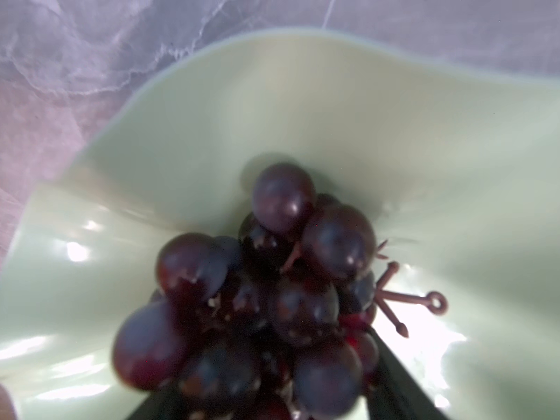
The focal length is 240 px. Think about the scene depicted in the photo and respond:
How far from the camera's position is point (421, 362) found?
0.109 metres

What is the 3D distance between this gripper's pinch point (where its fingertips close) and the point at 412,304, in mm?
55

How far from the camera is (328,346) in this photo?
0.065 m

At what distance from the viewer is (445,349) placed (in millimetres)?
104

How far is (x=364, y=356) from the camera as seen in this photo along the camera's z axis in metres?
0.068

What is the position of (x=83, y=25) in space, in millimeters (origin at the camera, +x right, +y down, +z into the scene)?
(-96, -84, 119)

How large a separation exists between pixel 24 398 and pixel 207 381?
8.6 cm

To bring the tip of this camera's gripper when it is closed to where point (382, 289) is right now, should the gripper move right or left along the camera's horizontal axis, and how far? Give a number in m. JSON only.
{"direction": "right", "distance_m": 0.036}

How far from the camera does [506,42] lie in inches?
3.01

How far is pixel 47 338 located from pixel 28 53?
139 mm

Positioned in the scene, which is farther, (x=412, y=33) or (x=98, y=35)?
(x=98, y=35)

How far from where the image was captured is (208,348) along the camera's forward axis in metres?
0.061

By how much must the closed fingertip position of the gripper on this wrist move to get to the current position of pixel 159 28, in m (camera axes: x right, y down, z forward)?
(-0.061, -0.126, 0.013)

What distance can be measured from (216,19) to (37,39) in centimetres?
10.3

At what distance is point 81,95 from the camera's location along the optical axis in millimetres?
129

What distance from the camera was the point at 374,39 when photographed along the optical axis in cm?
8.7

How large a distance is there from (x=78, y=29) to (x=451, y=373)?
0.775 feet

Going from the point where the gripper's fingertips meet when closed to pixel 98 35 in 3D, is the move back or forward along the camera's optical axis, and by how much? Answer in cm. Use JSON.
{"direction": "forward", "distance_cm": 2.2}

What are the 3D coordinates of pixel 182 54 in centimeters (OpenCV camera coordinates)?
(-4.4, -6.6, 10.9)

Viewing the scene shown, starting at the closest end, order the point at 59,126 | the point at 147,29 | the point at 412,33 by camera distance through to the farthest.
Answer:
the point at 412,33
the point at 147,29
the point at 59,126

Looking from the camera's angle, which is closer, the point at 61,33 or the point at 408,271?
the point at 408,271

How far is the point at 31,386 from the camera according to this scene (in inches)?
3.59

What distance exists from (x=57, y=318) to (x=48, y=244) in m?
0.027

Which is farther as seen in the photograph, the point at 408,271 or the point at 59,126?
the point at 59,126

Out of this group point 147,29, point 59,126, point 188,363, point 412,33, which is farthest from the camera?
point 59,126

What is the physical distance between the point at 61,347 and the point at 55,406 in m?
0.026

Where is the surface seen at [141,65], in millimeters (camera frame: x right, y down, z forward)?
(-66, -65, 116)
